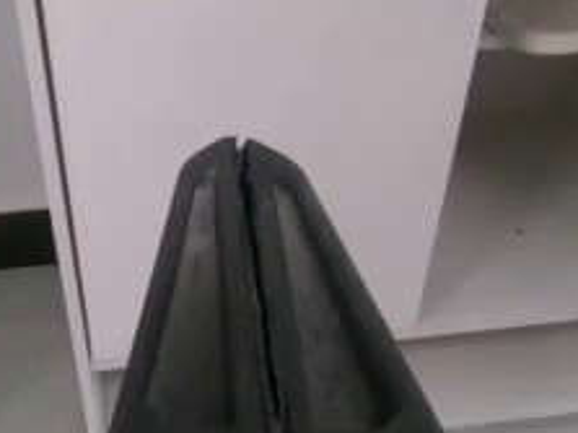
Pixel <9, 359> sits 75.8 centimetres from the camera.
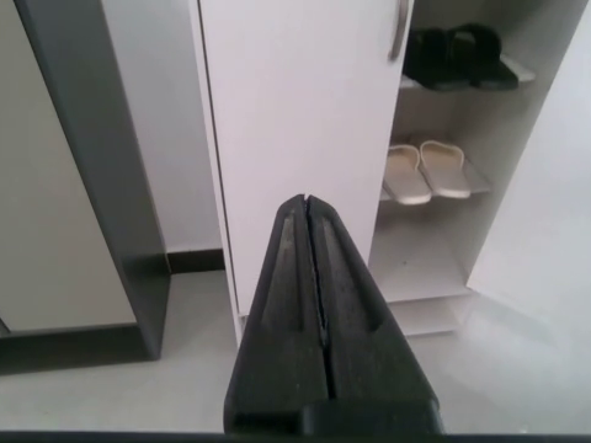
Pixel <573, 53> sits 52.7 centimetres from the camera.
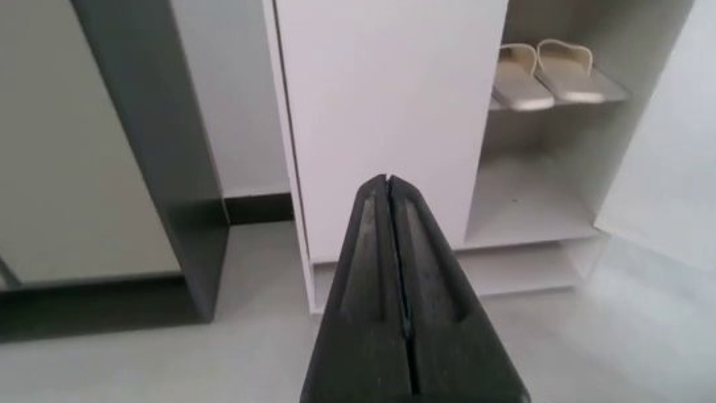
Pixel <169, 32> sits 64.2 centimetres from the camera.
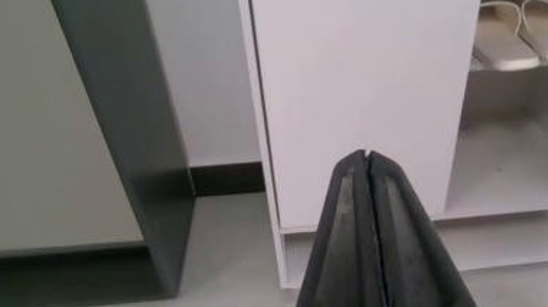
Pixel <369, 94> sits 54.0 centimetres from the camera.
